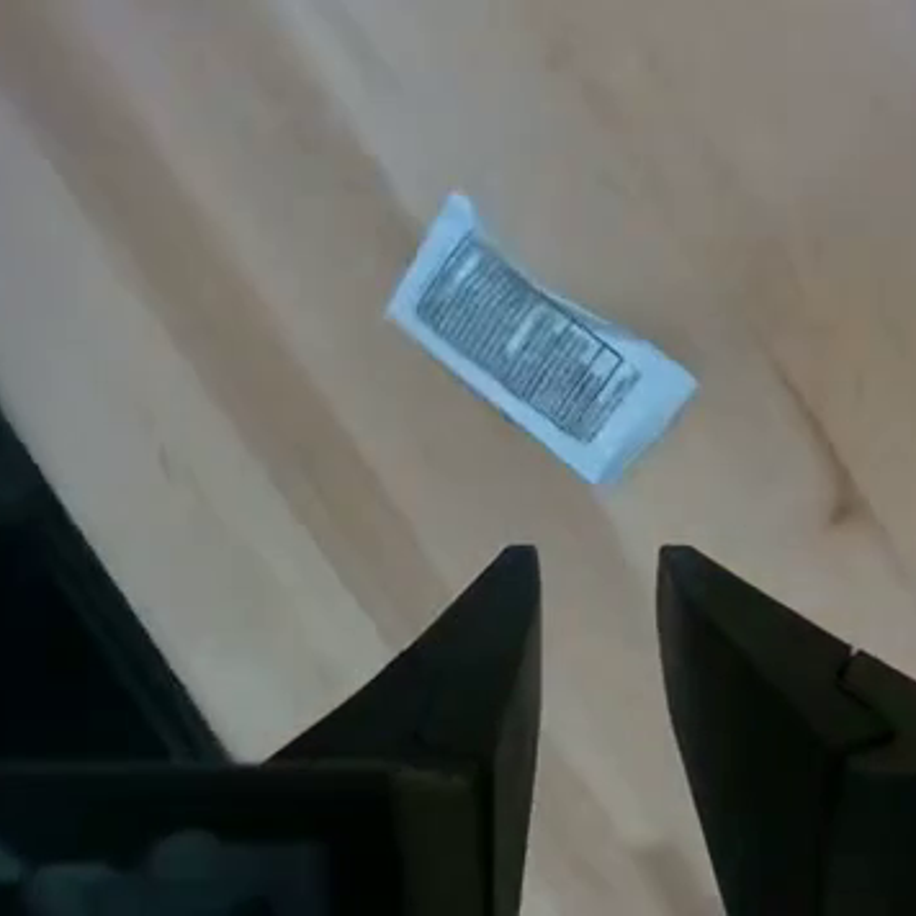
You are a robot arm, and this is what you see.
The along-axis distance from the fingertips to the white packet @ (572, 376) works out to 67 millimeters.
